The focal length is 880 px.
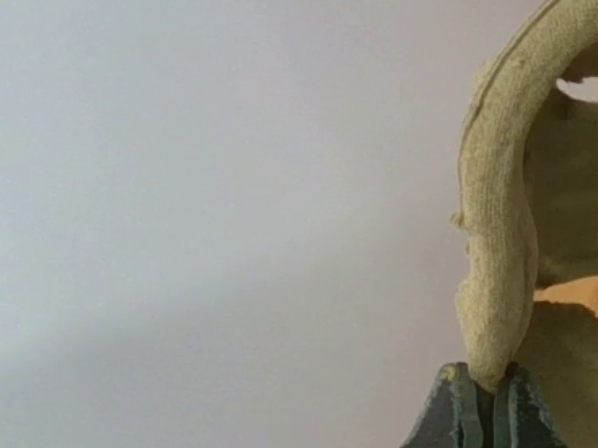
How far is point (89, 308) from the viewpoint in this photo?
0.695m

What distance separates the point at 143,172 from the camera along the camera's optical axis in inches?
26.35

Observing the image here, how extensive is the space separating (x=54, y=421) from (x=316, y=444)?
223mm

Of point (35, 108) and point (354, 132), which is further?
point (354, 132)

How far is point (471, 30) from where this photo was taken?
705 millimetres

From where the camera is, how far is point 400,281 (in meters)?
0.771

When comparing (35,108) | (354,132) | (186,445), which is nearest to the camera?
(35,108)

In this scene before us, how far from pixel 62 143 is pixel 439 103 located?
0.934 feet

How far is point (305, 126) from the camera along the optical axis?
27.26 inches

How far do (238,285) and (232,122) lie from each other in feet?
0.438

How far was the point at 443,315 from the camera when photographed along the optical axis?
801 millimetres

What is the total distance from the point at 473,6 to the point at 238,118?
0.677 ft

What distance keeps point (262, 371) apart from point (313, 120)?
0.721ft

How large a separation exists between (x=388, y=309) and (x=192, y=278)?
0.176 metres

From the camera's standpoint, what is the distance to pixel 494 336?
0.125 metres

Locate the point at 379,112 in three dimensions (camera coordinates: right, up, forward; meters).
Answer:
(0.067, 0.088, 0.708)

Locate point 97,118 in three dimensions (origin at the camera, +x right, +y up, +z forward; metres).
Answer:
(-0.132, 0.071, 0.646)

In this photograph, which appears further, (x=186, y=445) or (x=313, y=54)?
(x=186, y=445)

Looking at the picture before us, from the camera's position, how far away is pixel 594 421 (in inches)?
5.51

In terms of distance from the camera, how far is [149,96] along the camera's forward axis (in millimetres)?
650

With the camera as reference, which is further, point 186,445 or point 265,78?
point 186,445

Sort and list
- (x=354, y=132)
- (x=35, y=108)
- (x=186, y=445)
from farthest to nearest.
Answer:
(x=186, y=445)
(x=354, y=132)
(x=35, y=108)

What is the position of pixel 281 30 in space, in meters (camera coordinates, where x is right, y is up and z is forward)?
(-0.009, 0.140, 0.660)
